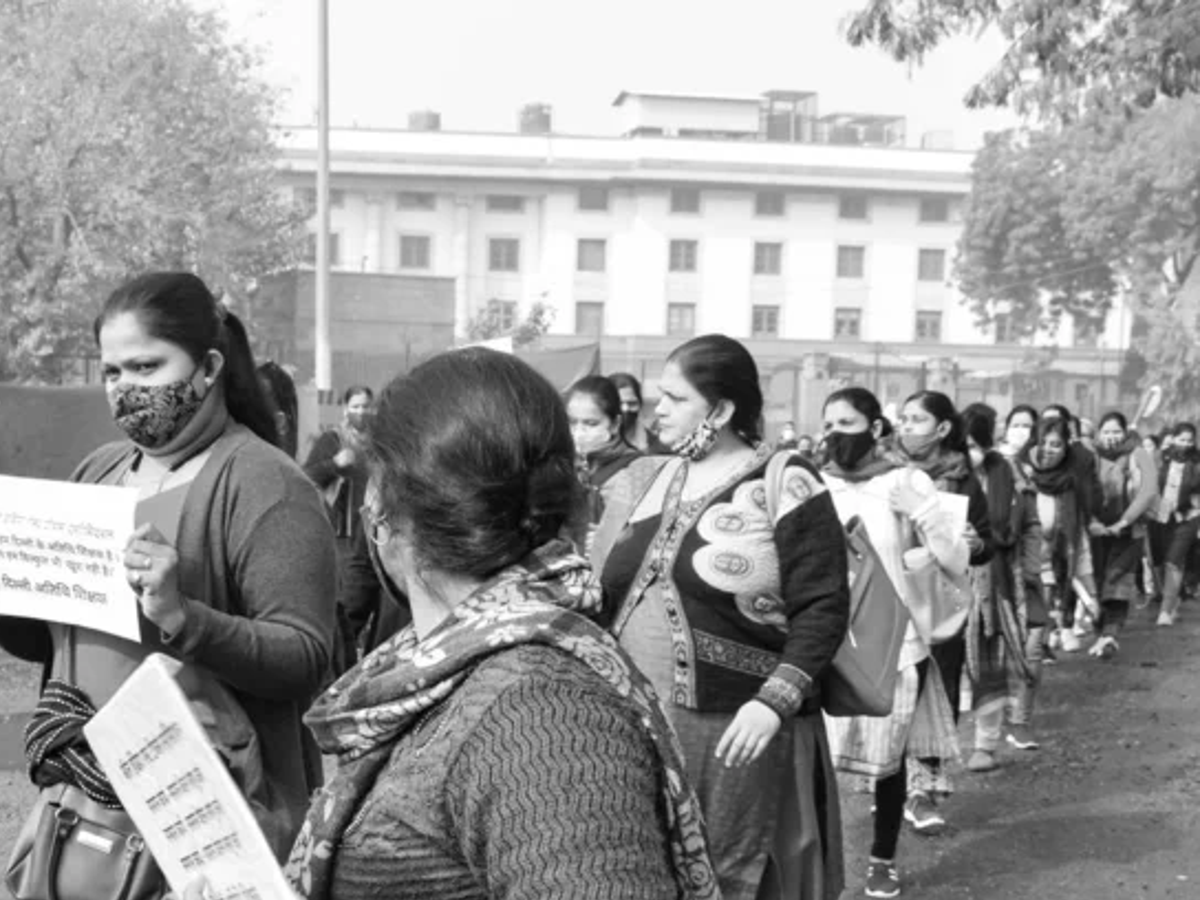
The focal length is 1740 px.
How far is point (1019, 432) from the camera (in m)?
11.312
